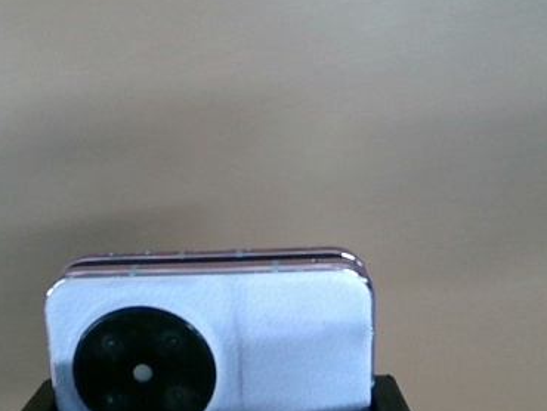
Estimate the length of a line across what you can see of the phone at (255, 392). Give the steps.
True span ≈ 7.3 cm
Opposite edges: (55, 392), (370, 392)
Span in the image = 370 - 55 = 315 px
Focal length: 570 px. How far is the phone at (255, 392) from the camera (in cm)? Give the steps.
Distance from the camera = focal length * true span / span in the image = 570 * 7.3 / 315 = 13.2 cm
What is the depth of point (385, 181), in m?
0.307
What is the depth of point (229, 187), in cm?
30.5
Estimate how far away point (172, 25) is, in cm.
28.6
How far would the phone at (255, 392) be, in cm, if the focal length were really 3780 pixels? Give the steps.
Distance from the camera = focal length * true span / span in the image = 3780 * 7.3 / 315 = 87.6 cm
